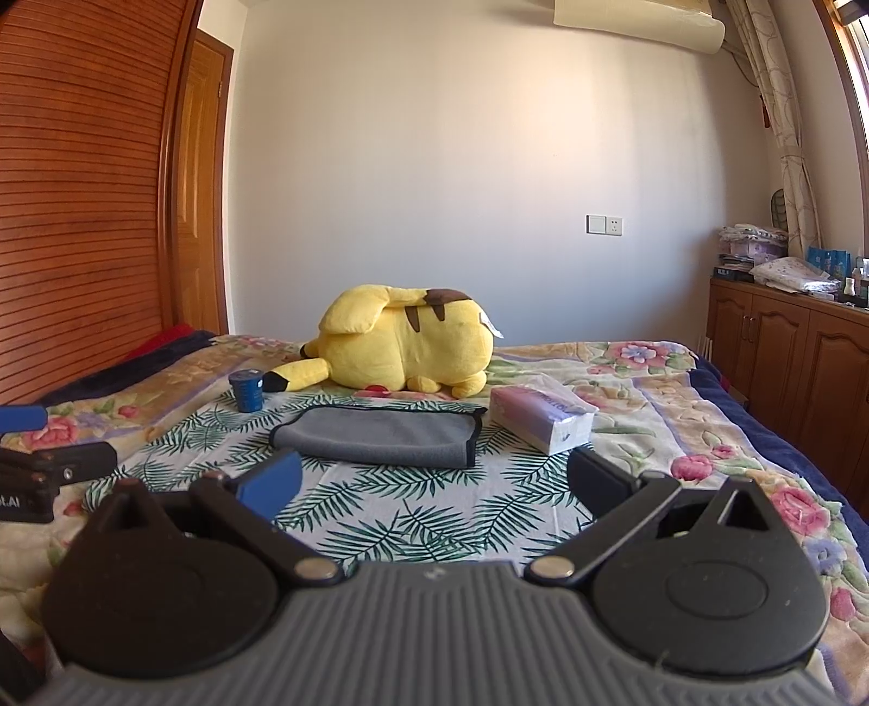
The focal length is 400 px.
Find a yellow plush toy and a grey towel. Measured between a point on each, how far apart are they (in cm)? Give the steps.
Yellow plush toy: at (390, 336), depth ≈ 83.7 cm
Grey towel: at (363, 435), depth ≈ 58.2 cm
Gap in the image plane ≈ 15.7 cm
Depth gap = 83.7 - 58.2 = 25.5 cm
Total distance = sqrt(gap in the image plane^2 + depth gap^2) = sqrt(15.7^2 + 25.5^2) = 29.9 cm
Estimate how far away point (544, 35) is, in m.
1.452
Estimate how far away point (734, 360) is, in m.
1.403
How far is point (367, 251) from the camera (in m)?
1.851
